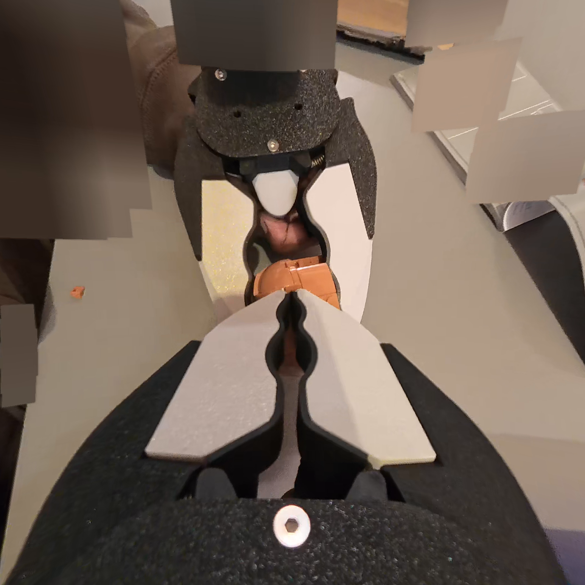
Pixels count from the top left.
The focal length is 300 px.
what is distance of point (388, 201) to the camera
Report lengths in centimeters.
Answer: 27.8
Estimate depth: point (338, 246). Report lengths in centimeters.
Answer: 15.9
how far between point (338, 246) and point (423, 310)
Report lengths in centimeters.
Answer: 12.4
